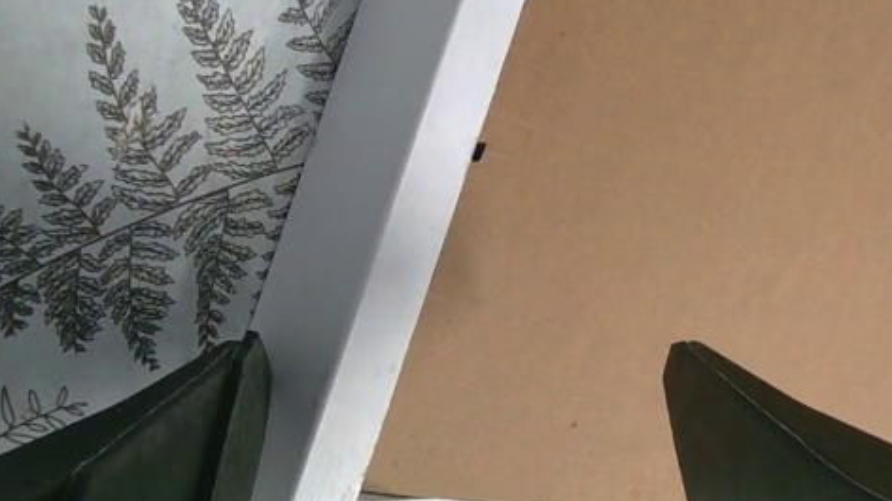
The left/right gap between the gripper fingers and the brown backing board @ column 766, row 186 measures 3.4 in right.
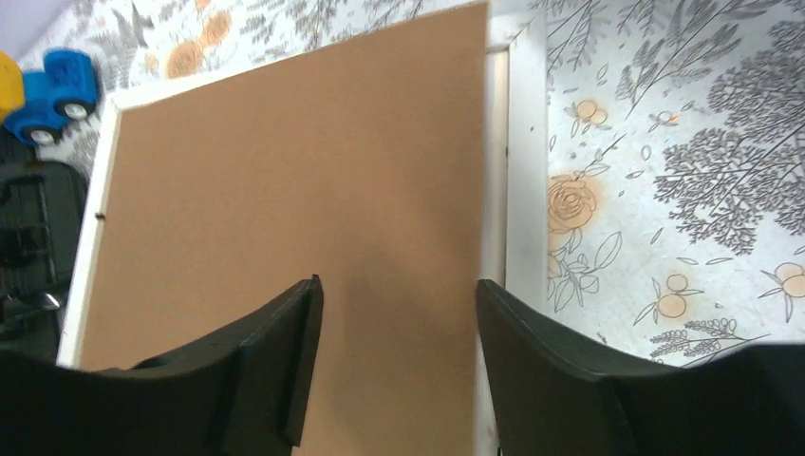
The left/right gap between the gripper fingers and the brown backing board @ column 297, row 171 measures 2.4 in left.
